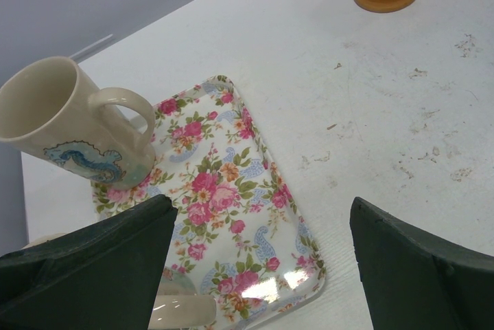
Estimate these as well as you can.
Tapping the tall cream ceramic mug at (84, 146) on its right edge sends it which way, toward the centre or away from the centre of the image? Answer: Away from the centre.
If the wrist turned the camera away from the tall cream ceramic mug at (84, 146), would it be turning right or left? Answer: Right.
